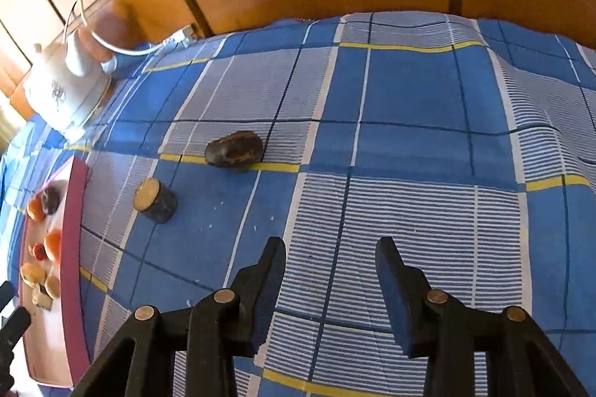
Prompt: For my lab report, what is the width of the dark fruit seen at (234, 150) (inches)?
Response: It's about 1.1 inches across.

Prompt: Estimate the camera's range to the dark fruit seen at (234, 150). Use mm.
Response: The camera is 199 millimetres from the dark fruit seen at (234, 150).

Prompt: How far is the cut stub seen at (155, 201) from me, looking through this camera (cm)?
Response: 20.0 centimetres.

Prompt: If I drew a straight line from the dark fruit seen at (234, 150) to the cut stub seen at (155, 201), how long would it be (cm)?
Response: Looks like 8.7 centimetres.

